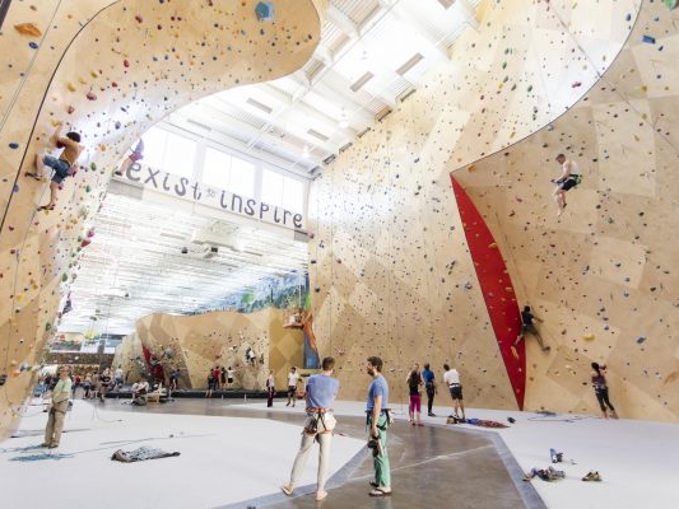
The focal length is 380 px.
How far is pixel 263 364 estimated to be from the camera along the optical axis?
60.3ft

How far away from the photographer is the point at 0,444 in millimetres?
5445

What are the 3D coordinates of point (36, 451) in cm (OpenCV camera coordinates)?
(-407, 264, 506)

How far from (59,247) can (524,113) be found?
8980mm

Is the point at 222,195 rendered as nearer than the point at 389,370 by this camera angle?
No

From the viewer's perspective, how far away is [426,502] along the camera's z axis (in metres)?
2.98

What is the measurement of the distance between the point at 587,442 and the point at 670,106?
17.7ft

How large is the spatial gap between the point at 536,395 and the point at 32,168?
10.2m

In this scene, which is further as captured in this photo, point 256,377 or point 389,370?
point 256,377

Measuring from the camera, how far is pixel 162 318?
67.3 feet

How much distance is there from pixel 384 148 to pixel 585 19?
23.6 feet

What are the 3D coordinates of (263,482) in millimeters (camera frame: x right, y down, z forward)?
(-708, 2116, 3491)

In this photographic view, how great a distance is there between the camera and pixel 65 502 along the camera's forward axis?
9.93ft

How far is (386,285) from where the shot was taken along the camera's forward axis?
39.7ft

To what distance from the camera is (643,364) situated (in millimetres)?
7210

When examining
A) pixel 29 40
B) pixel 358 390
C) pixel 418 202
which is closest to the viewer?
pixel 29 40

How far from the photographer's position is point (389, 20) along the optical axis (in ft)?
36.5

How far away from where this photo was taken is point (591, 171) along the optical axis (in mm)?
7419

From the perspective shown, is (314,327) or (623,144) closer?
(623,144)

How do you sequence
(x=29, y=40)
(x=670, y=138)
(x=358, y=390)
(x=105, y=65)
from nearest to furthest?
(x=29, y=40)
(x=105, y=65)
(x=670, y=138)
(x=358, y=390)

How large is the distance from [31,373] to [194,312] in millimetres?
26623

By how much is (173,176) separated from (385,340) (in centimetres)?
987

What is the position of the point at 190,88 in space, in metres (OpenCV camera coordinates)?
(-2.41, -2.69, 6.11)
